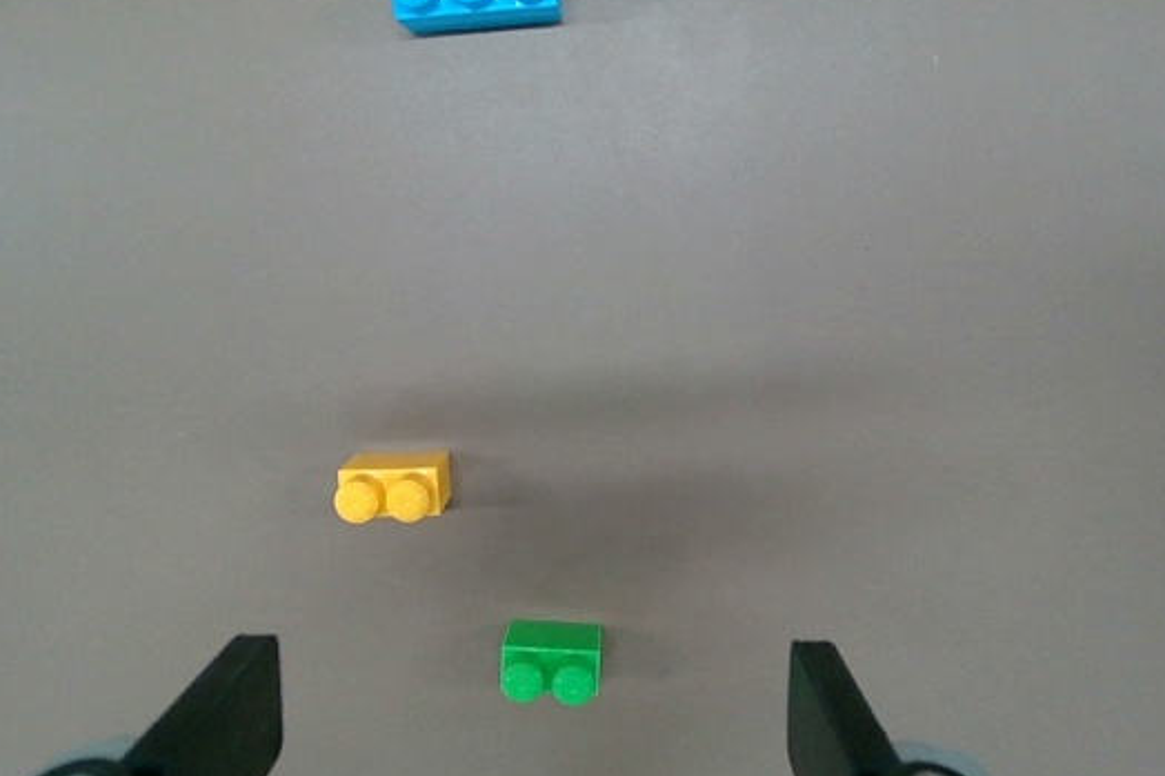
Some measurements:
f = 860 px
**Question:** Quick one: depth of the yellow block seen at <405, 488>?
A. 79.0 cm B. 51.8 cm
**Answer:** B.

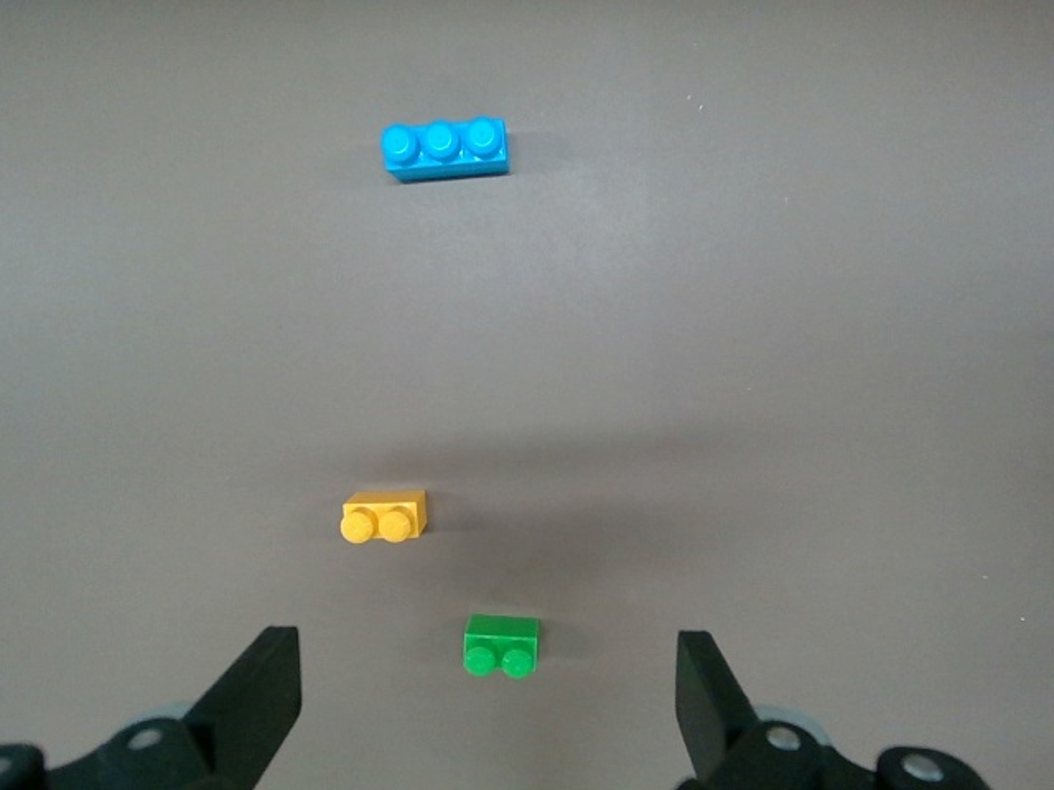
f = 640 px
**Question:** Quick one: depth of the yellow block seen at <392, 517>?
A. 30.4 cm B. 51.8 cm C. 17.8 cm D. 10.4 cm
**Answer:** B.

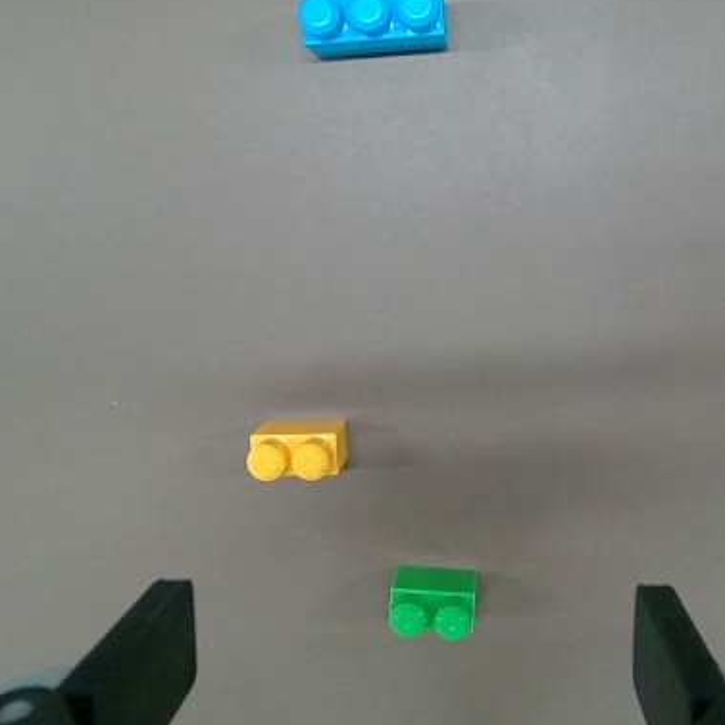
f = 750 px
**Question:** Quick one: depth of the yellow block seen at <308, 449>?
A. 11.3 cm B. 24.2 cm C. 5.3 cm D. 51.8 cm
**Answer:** D.

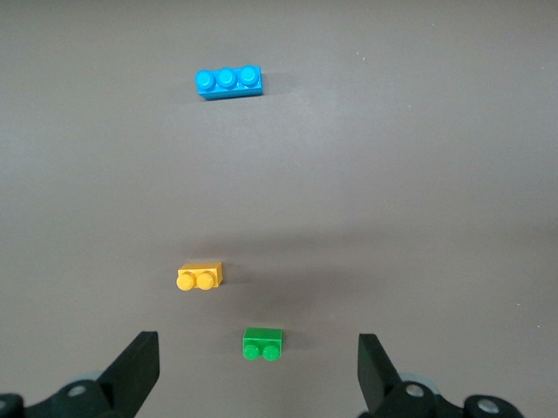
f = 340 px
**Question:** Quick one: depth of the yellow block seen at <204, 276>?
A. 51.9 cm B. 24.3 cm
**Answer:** A.

